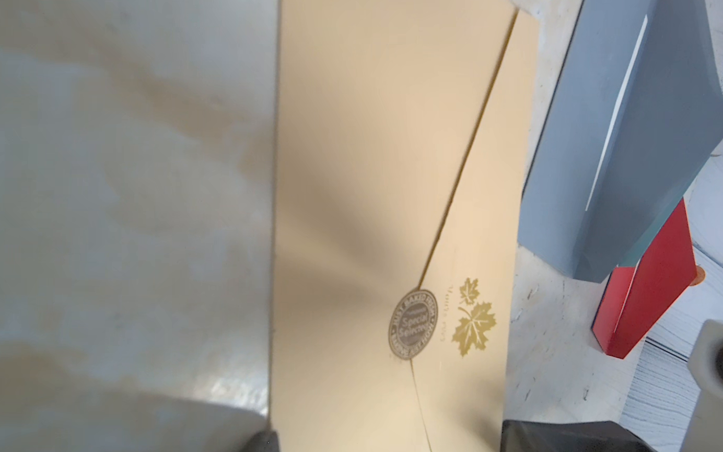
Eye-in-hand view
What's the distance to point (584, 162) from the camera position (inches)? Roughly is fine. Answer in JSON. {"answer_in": 8}
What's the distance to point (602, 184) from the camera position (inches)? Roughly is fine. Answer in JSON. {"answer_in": 9}
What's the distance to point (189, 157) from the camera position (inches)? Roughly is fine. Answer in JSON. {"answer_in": 3}
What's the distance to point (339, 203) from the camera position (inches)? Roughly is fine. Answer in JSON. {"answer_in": 4}
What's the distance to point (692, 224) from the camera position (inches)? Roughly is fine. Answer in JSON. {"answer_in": 25}
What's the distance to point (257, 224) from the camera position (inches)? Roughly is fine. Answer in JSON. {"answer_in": 3}
